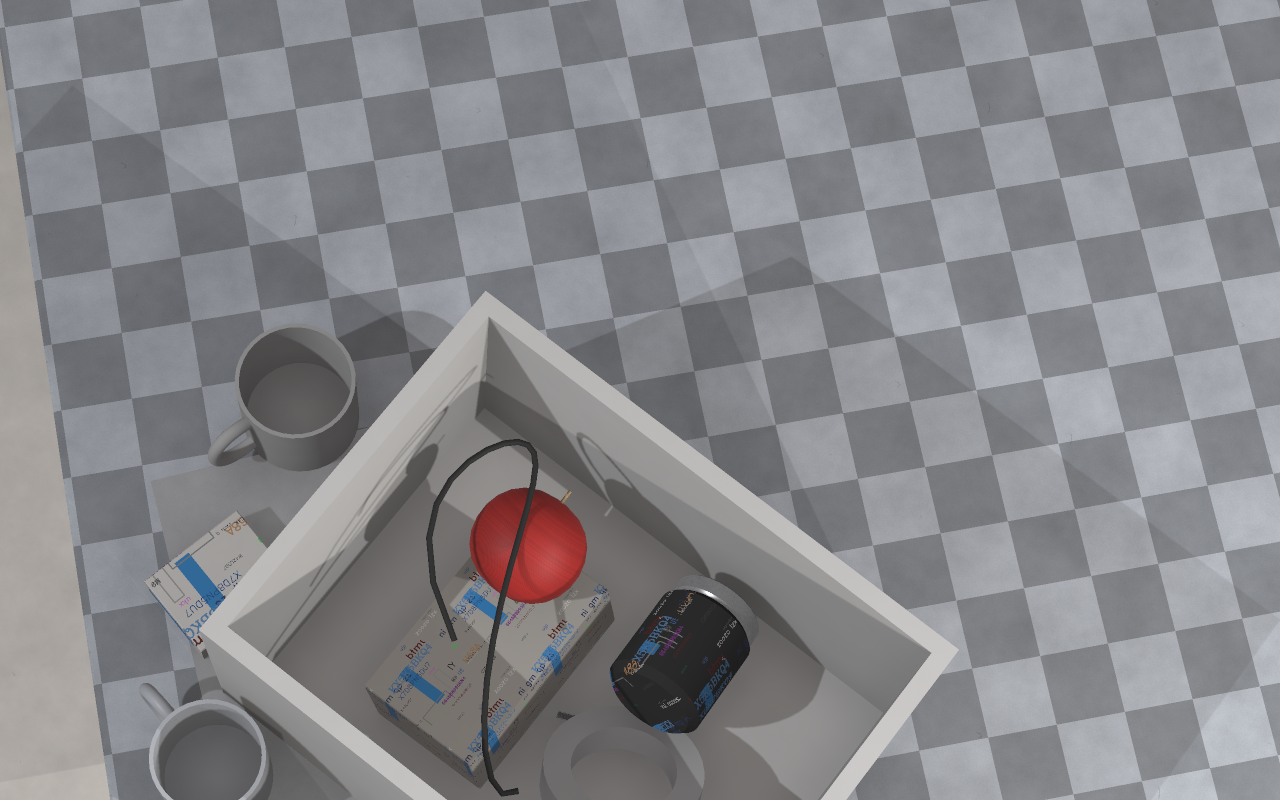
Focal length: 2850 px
<question>Not the pixel distance, the real one: how far is the mug at (207, 751) from point (539, 25) in m?</question>
<answer>The direct distance between the mug at (207, 751) and point (539, 25) works out to 0.62m.</answer>
<question>is the camera less than 1.6m away from point (219, 585)
(Y/N)</question>
<answer>N.</answer>
<question>Taking depth into account, what's the distance between the box at (205, 575) and point (282, 195) in m?</question>
<answer>The distance of the box at (205, 575) from point (282, 195) is about 0.31m.</answer>
<question>distance from point (219, 585) to point (355, 534) in m?</question>
<answer>The straight-line distance between point (219, 585) and point (355, 534) is 0.11m.</answer>
